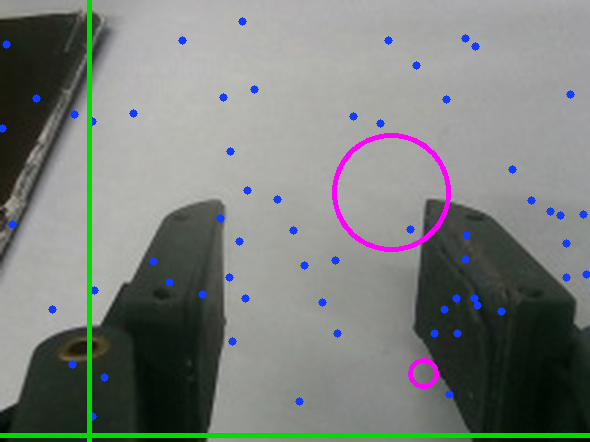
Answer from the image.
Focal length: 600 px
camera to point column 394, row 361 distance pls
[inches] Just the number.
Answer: 5
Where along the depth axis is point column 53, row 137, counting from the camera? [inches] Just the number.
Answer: 7
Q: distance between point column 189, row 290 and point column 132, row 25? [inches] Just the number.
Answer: 5
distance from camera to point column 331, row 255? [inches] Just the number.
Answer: 5
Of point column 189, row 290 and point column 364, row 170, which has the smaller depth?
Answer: point column 189, row 290
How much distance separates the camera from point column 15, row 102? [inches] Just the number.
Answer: 7
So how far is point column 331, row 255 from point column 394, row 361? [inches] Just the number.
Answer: 1
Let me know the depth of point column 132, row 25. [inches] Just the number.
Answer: 7
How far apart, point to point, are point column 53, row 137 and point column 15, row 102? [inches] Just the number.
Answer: 1
